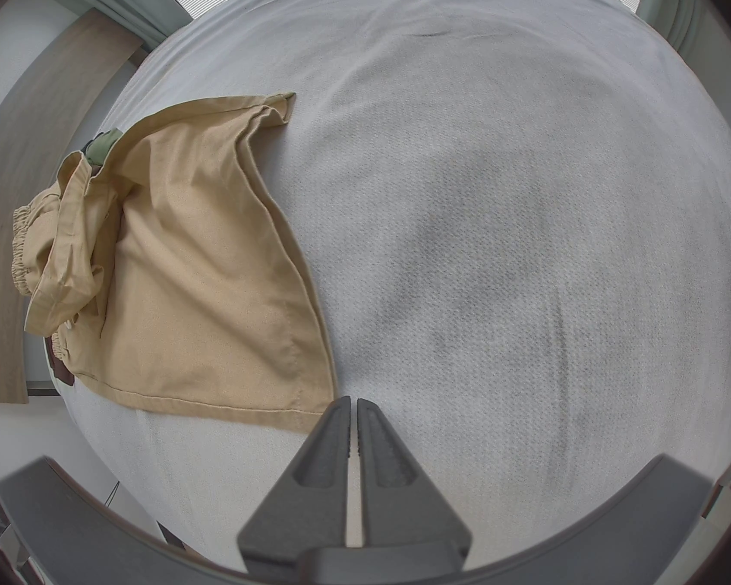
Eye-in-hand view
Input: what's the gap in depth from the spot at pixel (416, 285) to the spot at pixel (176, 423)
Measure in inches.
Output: ~0.9 inches
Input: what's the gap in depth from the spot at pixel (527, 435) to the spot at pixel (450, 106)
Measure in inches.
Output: ~0.9 inches
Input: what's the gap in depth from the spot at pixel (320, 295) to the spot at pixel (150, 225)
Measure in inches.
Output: ~0.9 inches
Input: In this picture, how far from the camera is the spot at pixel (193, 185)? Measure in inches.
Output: ~4.5 inches
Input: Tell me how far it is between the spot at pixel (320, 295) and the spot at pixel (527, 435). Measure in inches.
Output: ~4.5 inches
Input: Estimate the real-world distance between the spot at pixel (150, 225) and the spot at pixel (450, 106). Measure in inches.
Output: ~8.9 inches
